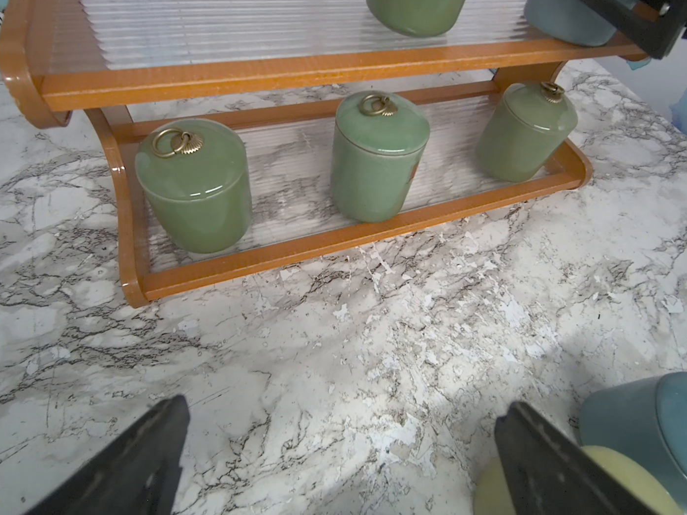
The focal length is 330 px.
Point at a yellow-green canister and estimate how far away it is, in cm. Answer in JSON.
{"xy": [533, 123], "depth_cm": 32.2}
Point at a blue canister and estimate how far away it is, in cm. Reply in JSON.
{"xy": [674, 421], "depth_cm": 20.4}
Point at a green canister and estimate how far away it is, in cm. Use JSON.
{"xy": [192, 169], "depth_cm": 22.5}
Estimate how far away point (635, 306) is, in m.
0.34
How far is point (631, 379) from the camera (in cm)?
29.8
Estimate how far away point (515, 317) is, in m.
0.31
